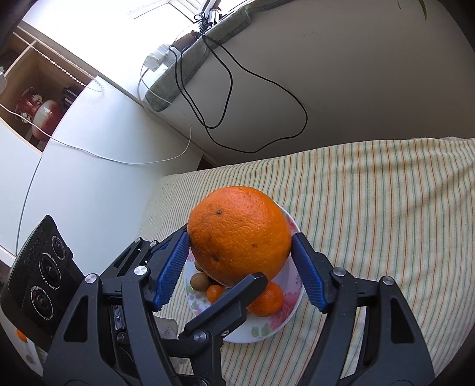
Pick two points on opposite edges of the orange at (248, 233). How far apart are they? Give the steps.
True size ≈ 6.2 cm
Edge pixels: (190, 242), (289, 227)
Size in the image = √((289 - 190)² + (242 - 227)²) = 100 px
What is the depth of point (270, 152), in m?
0.550
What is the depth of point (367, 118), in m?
0.317
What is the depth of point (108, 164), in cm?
42.9
